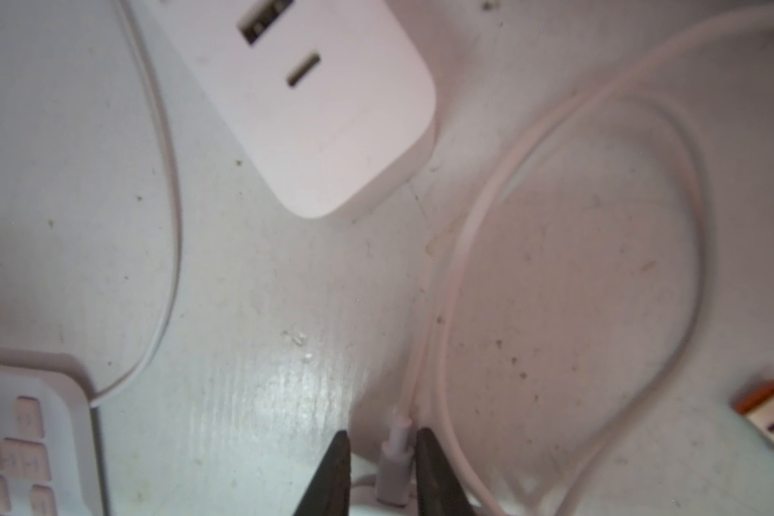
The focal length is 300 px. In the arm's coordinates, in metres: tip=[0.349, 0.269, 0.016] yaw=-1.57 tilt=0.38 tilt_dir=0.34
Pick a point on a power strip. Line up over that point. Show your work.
Power strip: pixel (333, 132)
Going straight down, the gripper lands at: (388, 445)
Gap right in the picture ≈ -0.010 m
Gap up in the picture ≈ 0.082 m
Picture right, in the arm's axes = (cos(yaw), sin(yaw)) = (cos(-1.57), sin(-1.57)) = (0.001, -1.000)
Picture up, in the arm's axes = (-sin(yaw), cos(yaw)) = (1.000, 0.001)
Move = gap right × picture right + gap up × picture up = -0.010 × (0.001, -1.000) + 0.082 × (1.000, 0.001) = (0.082, 0.010) m
New position = tip + move = (0.349, 0.269) + (0.082, 0.010) = (0.431, 0.279) m
Length of the move = √(0.082² + 0.010²) = 0.083 m
Lined up before moving (within 0.02 m)? 0.083 ≥ 0.02, so no
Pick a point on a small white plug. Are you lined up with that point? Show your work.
Small white plug: pixel (394, 465)
Going straight down, the gripper lands at: (388, 445)
Gap right in the picture ≈ 0.002 m
Gap up in the picture ≈ -0.006 m
Picture right, in the arm's axes = (cos(yaw), sin(yaw)) = (cos(-1.57), sin(-1.57)) = (0.001, -1.000)
Picture up, in the arm's axes = (-sin(yaw), cos(yaw)) = (1.000, 0.001)
Move = gap right × picture right + gap up × picture up = 0.002 × (0.001, -1.000) + (-0.006) × (1.000, 0.001) = (-0.006, -0.002) m
New position = tip + move = (0.349, 0.269) + (-0.006, -0.002) = (0.343, 0.267) m
Length of the move = √((-0.006)² + (-0.002)²) = 0.006 m
Lined up (within 0.02 m)? 0.006 < 0.02, so yes
